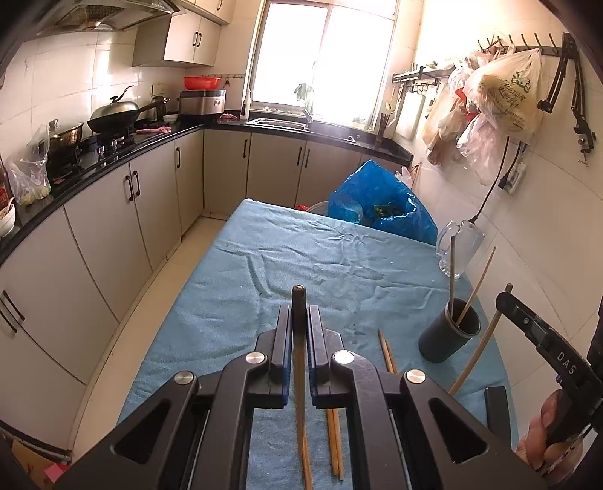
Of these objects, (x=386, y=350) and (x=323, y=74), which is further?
(x=323, y=74)

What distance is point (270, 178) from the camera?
61.27 inches

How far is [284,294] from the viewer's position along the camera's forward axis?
0.411m

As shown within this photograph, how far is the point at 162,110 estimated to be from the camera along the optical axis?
1239 mm

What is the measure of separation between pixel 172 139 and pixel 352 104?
4.924ft

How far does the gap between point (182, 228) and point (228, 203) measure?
0.417 m

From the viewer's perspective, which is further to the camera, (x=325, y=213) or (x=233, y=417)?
(x=325, y=213)

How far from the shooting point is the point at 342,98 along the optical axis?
1672 millimetres

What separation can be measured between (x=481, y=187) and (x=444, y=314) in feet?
2.189

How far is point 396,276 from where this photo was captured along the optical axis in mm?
511

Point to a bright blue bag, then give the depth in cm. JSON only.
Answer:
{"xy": [381, 207], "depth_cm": 91.5}

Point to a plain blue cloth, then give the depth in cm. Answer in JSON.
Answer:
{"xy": [320, 271], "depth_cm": 47.7}

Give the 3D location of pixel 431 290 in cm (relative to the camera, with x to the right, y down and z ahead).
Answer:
(32.1, 9.4, 49.3)

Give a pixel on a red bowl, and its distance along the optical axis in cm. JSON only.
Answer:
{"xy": [202, 82], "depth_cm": 135.3}

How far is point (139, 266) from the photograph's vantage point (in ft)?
3.356

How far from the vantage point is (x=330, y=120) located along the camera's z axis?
1.809 metres

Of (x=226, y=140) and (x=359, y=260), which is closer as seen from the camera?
(x=359, y=260)

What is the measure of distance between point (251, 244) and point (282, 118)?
65.15 inches

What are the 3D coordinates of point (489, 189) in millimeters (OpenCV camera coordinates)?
(689, -229, 606)

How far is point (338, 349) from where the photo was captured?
8.7 cm
